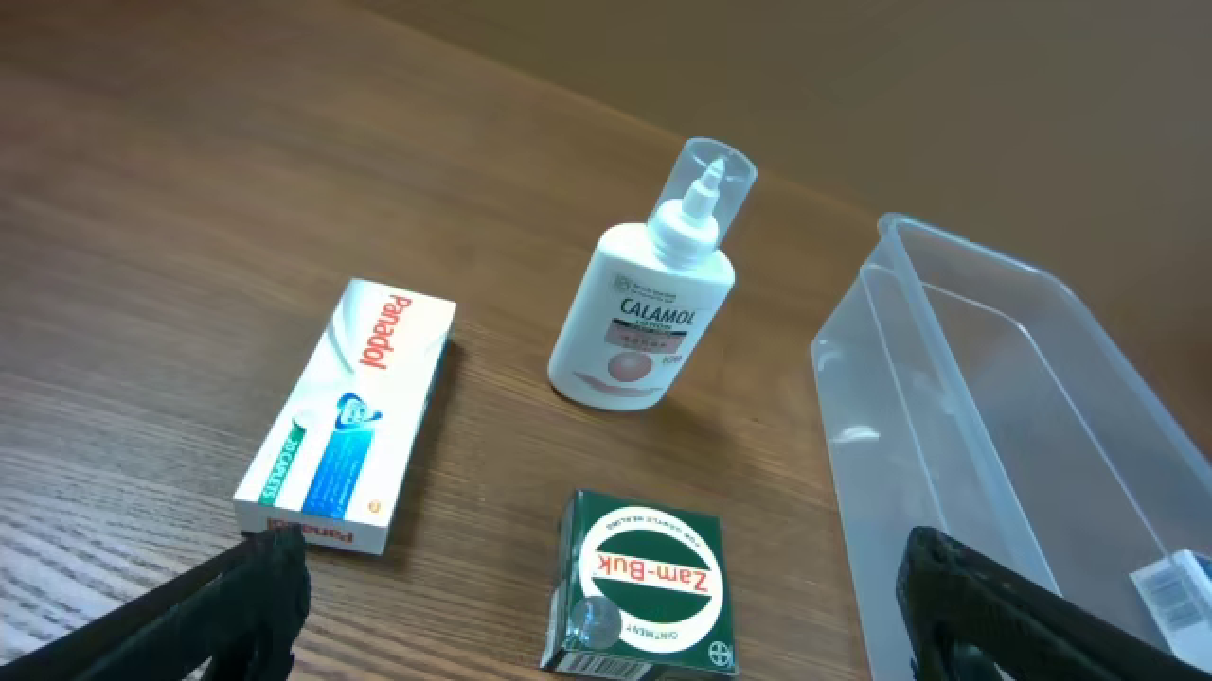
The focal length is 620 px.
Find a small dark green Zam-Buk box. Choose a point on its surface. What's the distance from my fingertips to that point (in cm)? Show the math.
Where the fingertips would meet: pixel (601, 559), depth ≈ 9.5 cm
Small dark green Zam-Buk box: pixel (641, 608), depth ≈ 21.8 cm
Forward = object depth - fingertip depth = 21.8 - 9.5 = 12.3 cm
Right of the fingertips ≈ 1.3 cm
Down from the fingertips ≈ 6.1 cm
Total distance = sqrt(forward^2 + right^2 + down^2) = sqrt(12.3^2 + 1.3^2 + 6.1^2) = 13.8 cm
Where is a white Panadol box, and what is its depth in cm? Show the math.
Position in the image: (322, 483)
Edges: (289, 399), (414, 437)
Apparent size = sqrt((414 - 289)^2 + (437 - 399)^2) = 131 px
Real size ≈ 4.9 cm
Distance = focal length * real size / apparent size = 620 * 4.9 / 131 = 23.2 cm
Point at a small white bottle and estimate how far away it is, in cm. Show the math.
Position in the image: (658, 280)
Edges: (599, 241), (715, 313)
Apparent size = sqrt((715 - 599)^2 + (313 - 241)^2) = 137 px
Real size ≈ 6.0 cm
Distance = focal length * real size / apparent size = 620 * 6.0 / 137 = 27.2 cm
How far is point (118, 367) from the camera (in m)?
0.245
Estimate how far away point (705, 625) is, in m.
0.220
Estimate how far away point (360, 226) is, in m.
0.352
